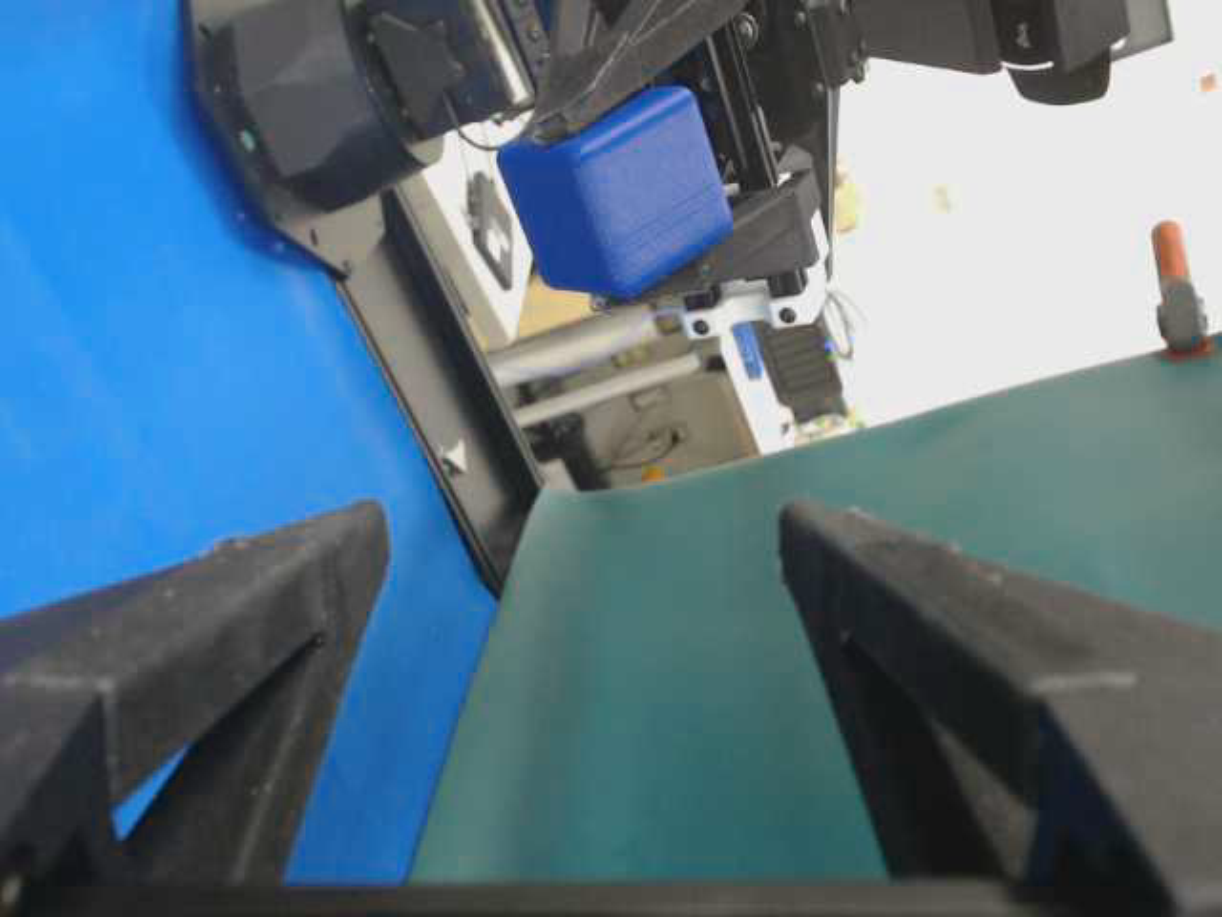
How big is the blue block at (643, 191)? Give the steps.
True span ~ 5.0 cm
Edge pixels: (528, 236), (715, 164)
Span in pixels = sqrt((715 - 528)**2 + (236 - 164)**2) = 200 px
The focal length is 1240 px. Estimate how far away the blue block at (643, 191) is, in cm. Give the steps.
Depth = focal length * true span / span in pixels = 1240 * 5.0 / 200 = 31.0 cm
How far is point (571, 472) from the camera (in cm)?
311.1
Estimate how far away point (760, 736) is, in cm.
71.0
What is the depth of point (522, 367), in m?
2.854
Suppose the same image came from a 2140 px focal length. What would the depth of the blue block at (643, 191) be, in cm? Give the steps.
Depth = focal length * true span / span in pixels = 2140 * 5.0 / 200 = 53.5 cm
